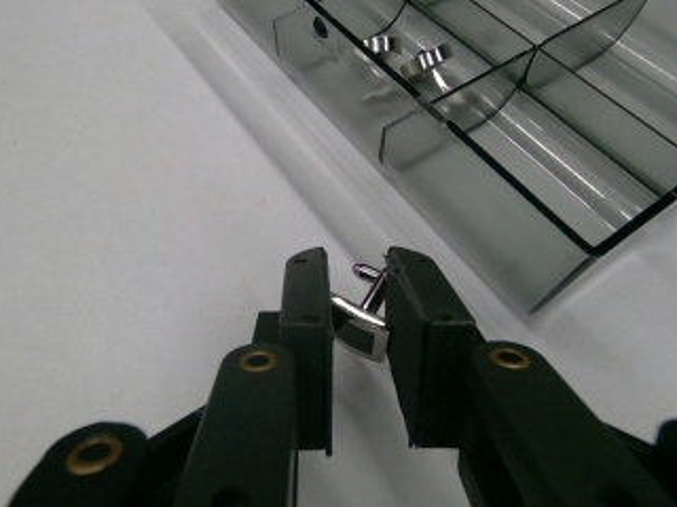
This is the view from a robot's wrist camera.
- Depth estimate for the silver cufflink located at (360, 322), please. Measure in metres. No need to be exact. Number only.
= 0.09
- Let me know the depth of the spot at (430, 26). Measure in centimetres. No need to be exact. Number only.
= 18
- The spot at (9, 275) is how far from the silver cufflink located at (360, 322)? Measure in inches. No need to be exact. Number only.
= 4
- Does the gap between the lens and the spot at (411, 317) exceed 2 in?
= Yes
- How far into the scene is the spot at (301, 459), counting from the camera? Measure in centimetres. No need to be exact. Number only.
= 11
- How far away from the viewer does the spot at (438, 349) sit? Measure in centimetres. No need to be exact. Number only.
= 7
